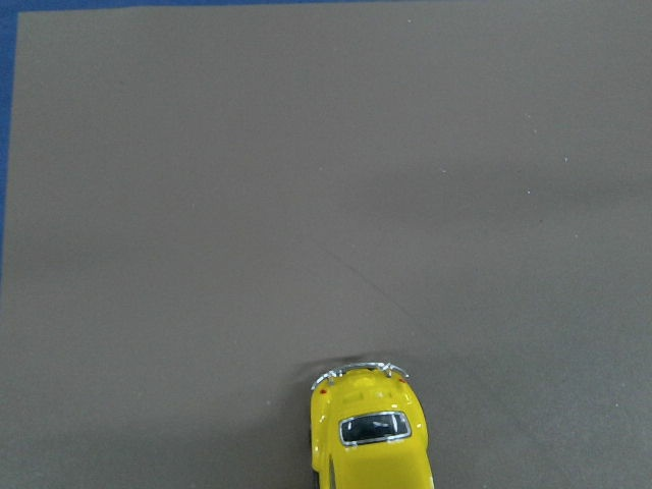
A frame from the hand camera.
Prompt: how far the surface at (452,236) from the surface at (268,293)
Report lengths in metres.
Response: approx 0.09 m

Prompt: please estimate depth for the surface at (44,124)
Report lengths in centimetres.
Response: 22 cm or so.

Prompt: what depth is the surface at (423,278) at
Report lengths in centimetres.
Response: I'd estimate 21 cm.

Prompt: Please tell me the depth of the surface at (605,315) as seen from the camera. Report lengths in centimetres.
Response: It's 21 cm away.

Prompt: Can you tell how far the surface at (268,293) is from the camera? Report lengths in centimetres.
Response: 20 cm or so.

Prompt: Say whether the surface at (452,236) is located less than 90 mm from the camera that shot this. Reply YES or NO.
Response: NO

